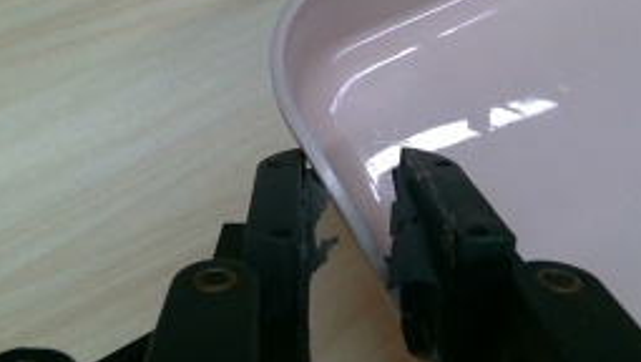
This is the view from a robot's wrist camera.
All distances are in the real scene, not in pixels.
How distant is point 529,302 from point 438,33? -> 144 mm
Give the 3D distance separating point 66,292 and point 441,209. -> 150 mm
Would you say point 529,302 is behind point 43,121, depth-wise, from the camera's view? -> nope
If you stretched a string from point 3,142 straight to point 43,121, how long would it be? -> 15 mm
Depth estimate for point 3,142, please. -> 191 mm
